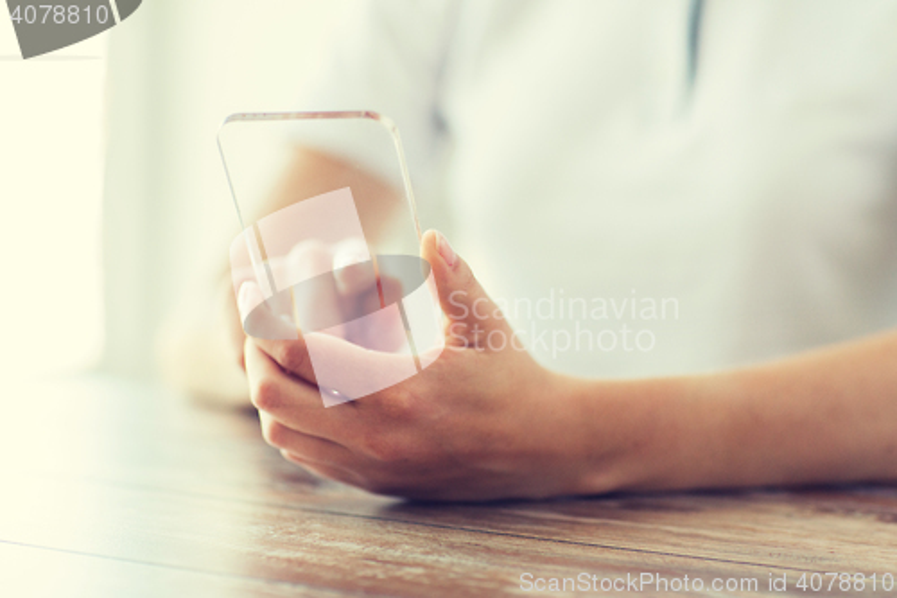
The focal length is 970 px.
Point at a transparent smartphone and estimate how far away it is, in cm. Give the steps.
Location: (330, 248)
Endpoints: (284, 115), (381, 388)
Size in pixels = sqrt((381 - 284)^2 + (388 - 115)^2) = 290 px
Actual size: about 12.0 cm
Distance from the camera = focal length * actual size / size in pixels = 970 * 12.0 / 290 = 40.1 cm
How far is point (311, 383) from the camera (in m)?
0.396
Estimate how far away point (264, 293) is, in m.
0.404
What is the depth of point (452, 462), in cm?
40.5
